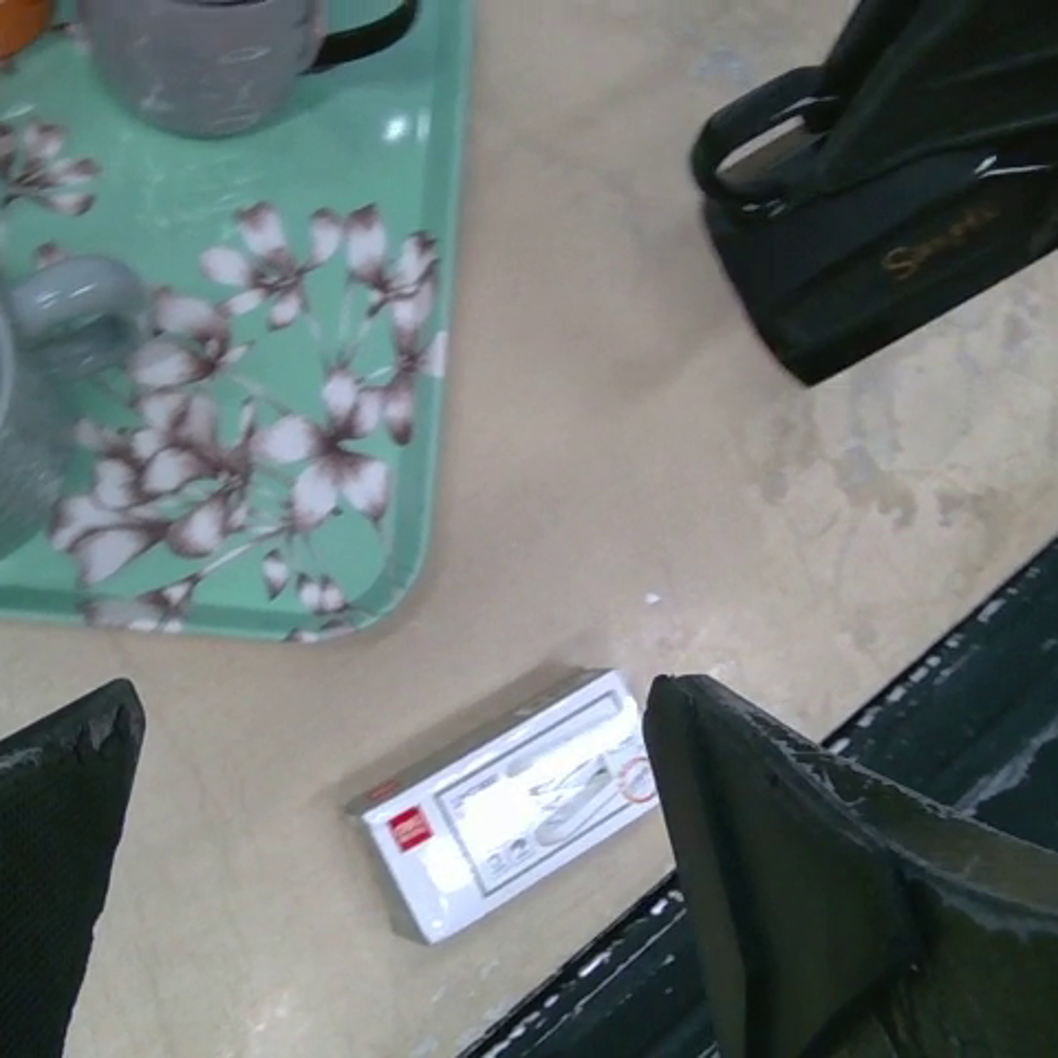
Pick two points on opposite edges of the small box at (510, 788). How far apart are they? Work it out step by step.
True span ≈ 5.7 cm
Edge pixels: (479, 733), (556, 869)
Span in the image = sqrt((556 - 479)^2 + (869 - 733)^2) = 156 px
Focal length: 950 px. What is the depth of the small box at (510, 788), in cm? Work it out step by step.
Depth = focal length * true span / span in the image = 950 * 5.7 / 156 = 34.7 cm
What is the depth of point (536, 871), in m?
0.340
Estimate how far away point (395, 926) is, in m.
0.349
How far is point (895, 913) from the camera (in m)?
0.081
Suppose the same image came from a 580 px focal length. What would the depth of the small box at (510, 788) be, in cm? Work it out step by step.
Depth = focal length * true span / span in the image = 580 * 5.7 / 156 = 21.2 cm
